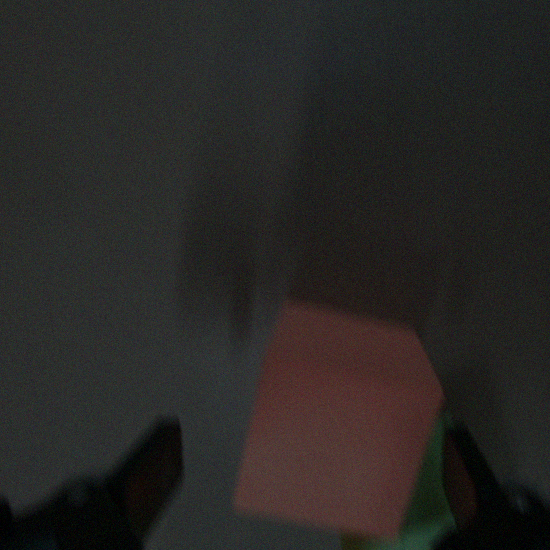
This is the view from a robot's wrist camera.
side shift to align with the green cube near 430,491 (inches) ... right: 1.8
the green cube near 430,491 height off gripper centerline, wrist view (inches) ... down: 0.8
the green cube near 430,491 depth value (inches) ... 6.6
